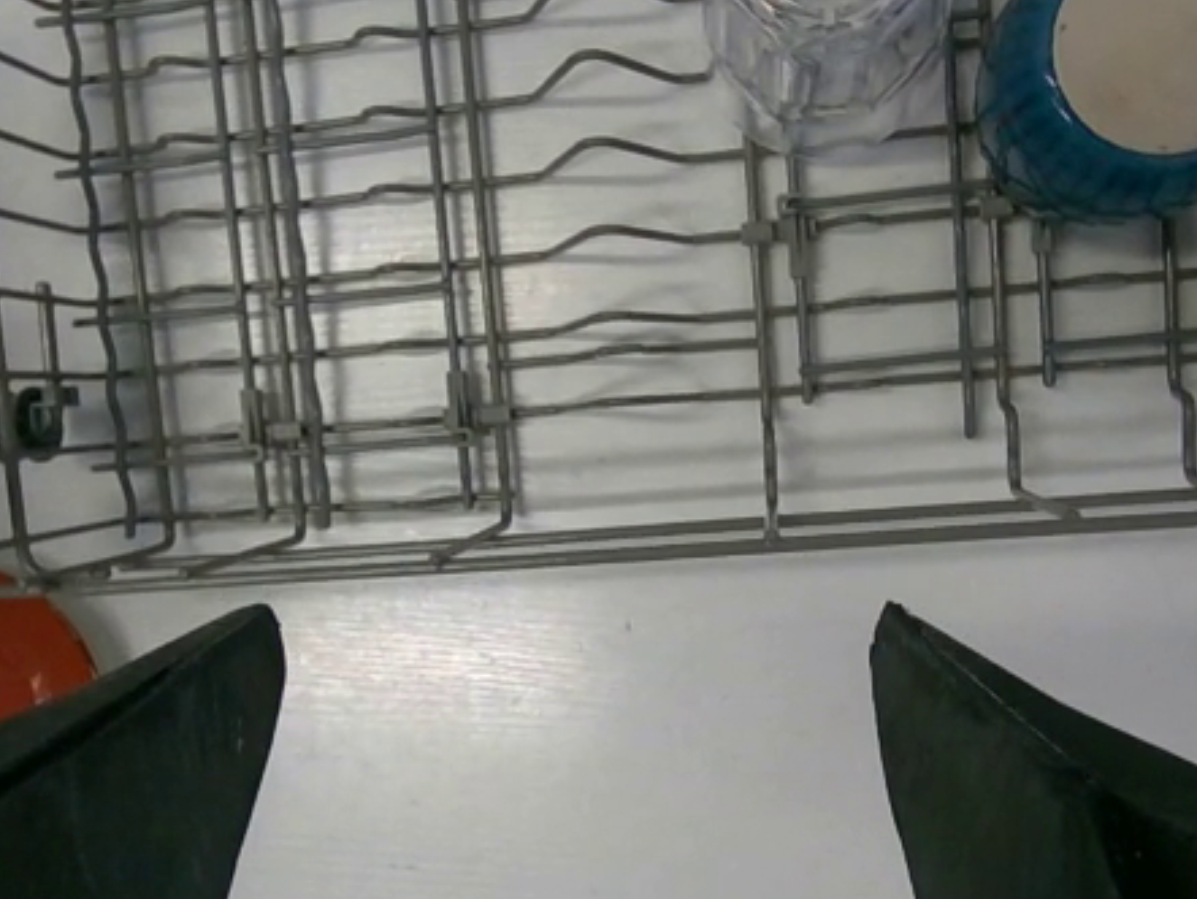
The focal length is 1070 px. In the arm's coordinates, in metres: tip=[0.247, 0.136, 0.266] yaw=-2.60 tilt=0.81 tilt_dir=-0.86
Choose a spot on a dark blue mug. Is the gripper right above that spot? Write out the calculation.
Dark blue mug: at (1136, 33)
Where the gripper would land: (720, 503)
Offset right in the image ~ 0.122 m
Offset up in the image ~ 0.138 m
Image right, in the arm's axes = (cos(yaw), sin(yaw)) = (cos(-2.60), sin(-2.60)) = (-0.857, -0.516)
Image up, in the arm's axes = (-sin(yaw), cos(yaw)) = (0.516, -0.857)
Move = offset right * image right + offset up * image up = 0.122 * (-0.857, -0.516) + 0.138 * (0.516, -0.857) = (-0.033, -0.181) m
New position = tip + move = (0.247, 0.136) + (-0.033, -0.181) = (0.214, -0.045) m
Distance to move = sqrt((-0.033)**2 + (-0.181)**2) = 0.184 m
Lined up (within 0.02 m)? 0.184 >= 0.02, so no
